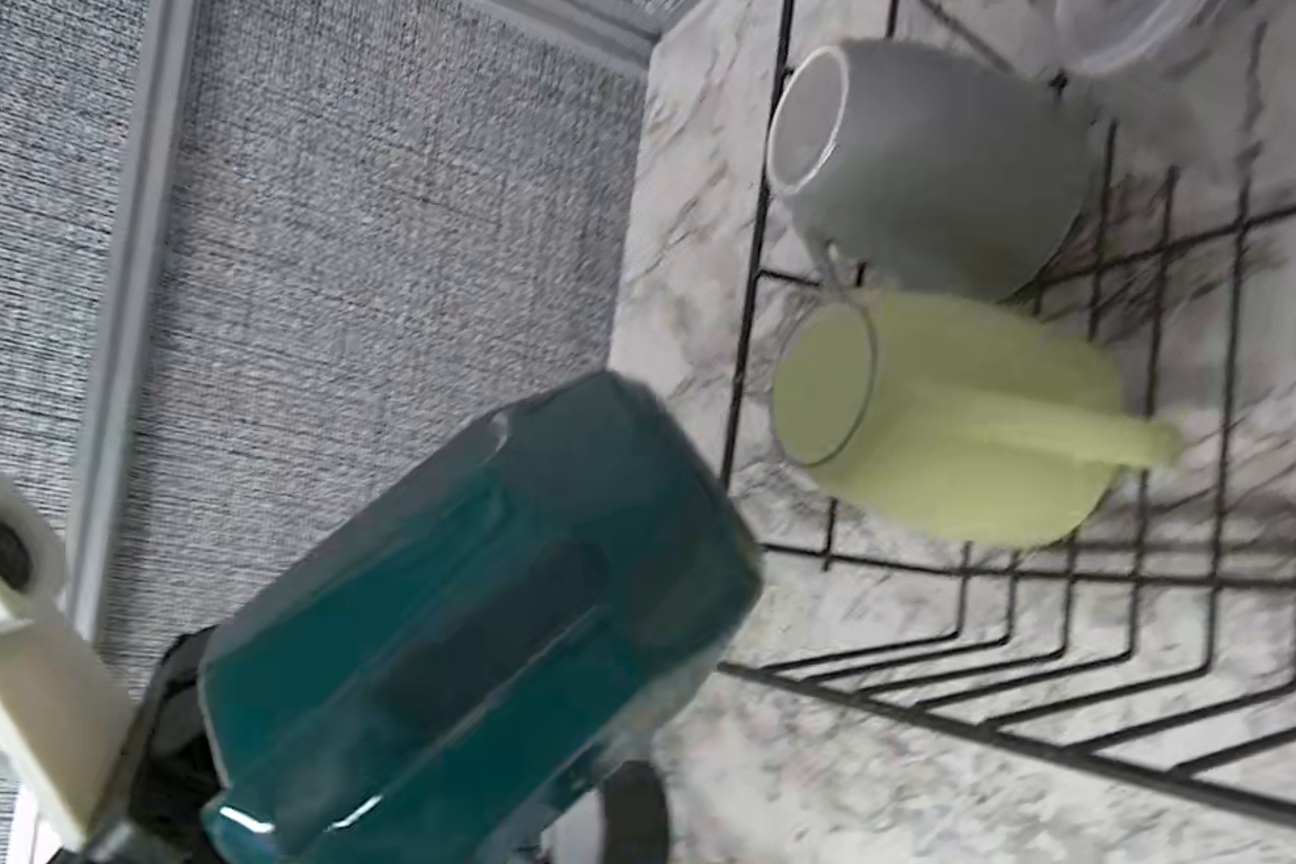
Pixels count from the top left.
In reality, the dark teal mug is 3 inches wide.
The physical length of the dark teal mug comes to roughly 5 inches.
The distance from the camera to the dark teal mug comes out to 6 inches.
